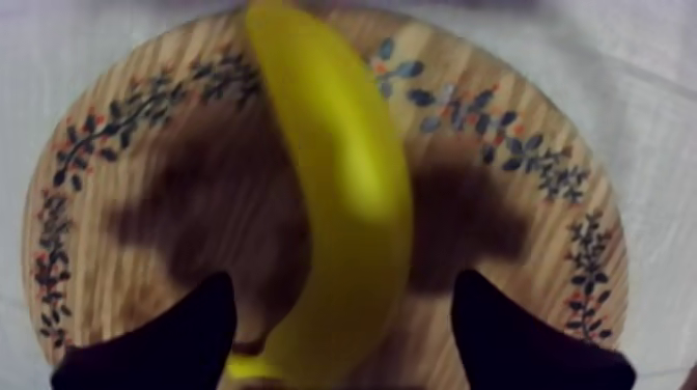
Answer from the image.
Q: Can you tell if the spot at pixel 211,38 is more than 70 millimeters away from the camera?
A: yes
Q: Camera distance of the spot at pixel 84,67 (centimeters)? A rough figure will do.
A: Roughly 13 centimeters.
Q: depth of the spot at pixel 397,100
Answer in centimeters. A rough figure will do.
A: Maybe 13 centimeters.
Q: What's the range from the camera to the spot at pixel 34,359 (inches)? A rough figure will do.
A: The spot at pixel 34,359 sits about 7 inches away.
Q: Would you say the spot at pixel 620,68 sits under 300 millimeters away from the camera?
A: yes
